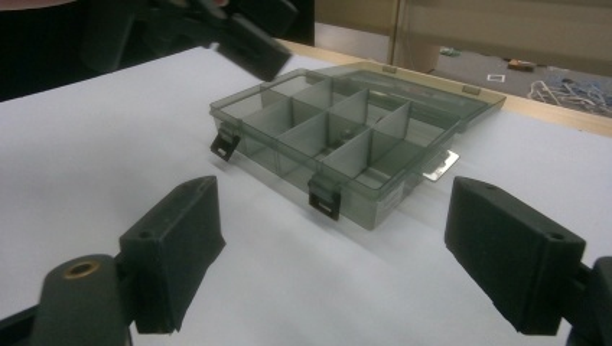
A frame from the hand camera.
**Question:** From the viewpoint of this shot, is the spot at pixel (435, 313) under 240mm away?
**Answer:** yes

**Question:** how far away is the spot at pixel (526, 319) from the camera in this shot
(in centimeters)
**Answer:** 7.0cm

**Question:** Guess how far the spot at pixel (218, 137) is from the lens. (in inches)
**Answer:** 11.7in

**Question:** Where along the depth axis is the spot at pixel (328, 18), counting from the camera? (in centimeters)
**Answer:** 195.6cm

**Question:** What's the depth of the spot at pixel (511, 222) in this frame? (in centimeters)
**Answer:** 7.3cm

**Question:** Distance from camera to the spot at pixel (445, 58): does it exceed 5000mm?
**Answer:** no

